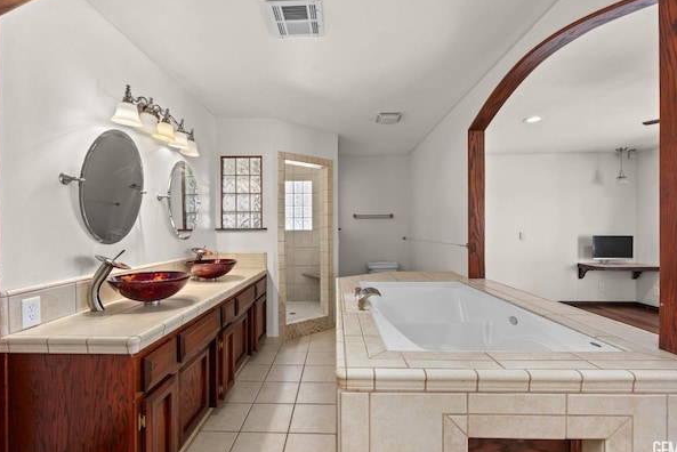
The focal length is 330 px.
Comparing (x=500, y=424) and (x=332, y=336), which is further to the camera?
(x=332, y=336)

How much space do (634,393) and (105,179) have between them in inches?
100

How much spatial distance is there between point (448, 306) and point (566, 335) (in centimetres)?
118

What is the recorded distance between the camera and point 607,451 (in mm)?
1052

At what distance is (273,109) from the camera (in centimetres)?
341

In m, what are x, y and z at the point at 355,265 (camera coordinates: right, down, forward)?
(0.28, 0.67, 5.69)

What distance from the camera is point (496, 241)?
529 cm

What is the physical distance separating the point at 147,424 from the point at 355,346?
927mm

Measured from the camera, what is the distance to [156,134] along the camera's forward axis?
230cm

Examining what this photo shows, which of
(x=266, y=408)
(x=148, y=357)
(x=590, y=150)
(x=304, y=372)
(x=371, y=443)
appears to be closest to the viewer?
(x=371, y=443)

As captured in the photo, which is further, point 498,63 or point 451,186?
point 451,186

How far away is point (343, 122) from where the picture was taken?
12.9 ft

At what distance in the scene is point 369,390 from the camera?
42.4 inches

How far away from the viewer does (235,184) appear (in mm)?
3683

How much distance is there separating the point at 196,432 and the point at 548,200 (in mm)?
5526

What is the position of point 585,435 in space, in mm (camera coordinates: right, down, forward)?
(774, 659, 1058)

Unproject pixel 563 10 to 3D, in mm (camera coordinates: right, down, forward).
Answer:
(1183, -1132, 1807)

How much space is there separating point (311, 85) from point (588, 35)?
1939mm

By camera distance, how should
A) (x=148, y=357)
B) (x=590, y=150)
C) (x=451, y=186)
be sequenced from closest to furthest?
(x=148, y=357), (x=451, y=186), (x=590, y=150)

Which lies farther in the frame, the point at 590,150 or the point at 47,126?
the point at 590,150

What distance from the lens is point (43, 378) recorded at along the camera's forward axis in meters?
1.29

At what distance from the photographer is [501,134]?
4216 mm

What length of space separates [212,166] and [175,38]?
62.9 inches
